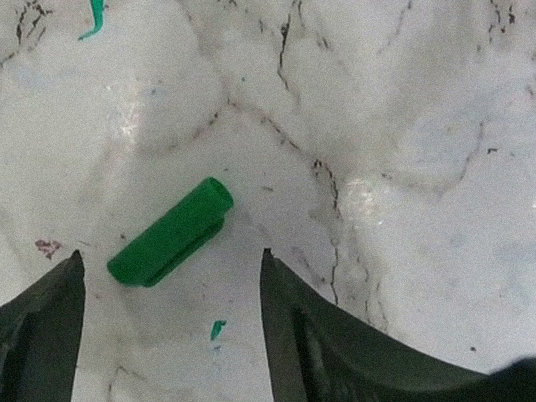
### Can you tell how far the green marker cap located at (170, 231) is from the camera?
approx. 156mm

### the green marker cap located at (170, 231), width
approx. 15mm

